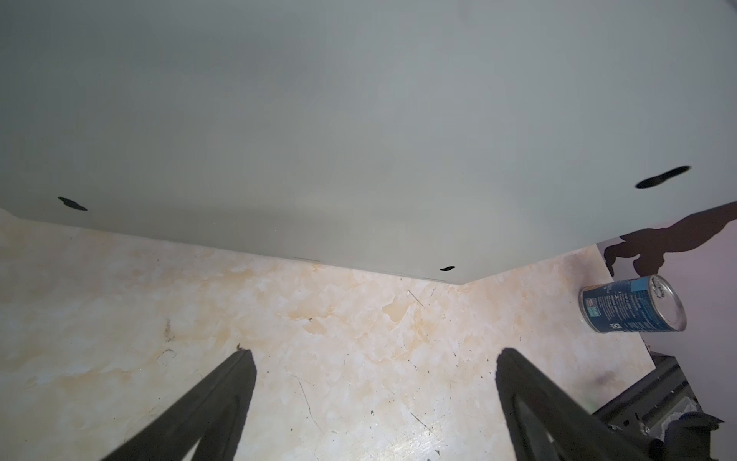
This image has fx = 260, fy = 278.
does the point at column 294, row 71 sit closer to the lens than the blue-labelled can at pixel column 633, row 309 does yes
